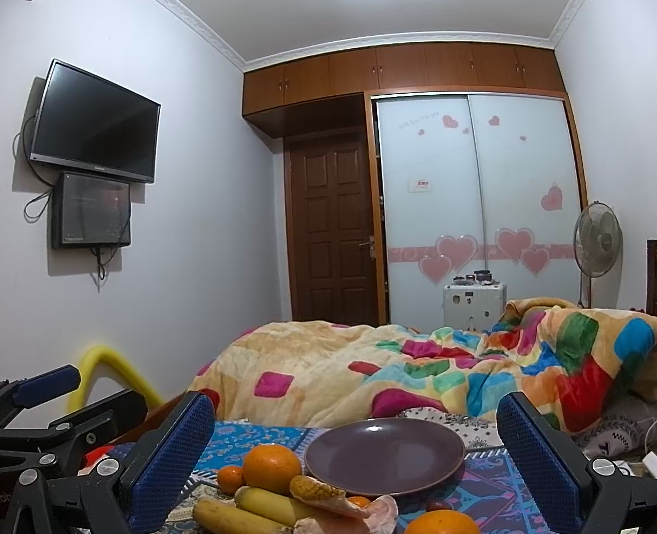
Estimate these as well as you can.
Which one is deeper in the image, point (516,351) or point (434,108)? point (434,108)
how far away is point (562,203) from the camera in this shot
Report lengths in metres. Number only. 1.90
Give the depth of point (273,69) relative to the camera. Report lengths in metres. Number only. 2.45
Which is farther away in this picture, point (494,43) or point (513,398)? point (494,43)
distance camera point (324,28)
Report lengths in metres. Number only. 2.06
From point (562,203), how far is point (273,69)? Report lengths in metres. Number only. 2.47
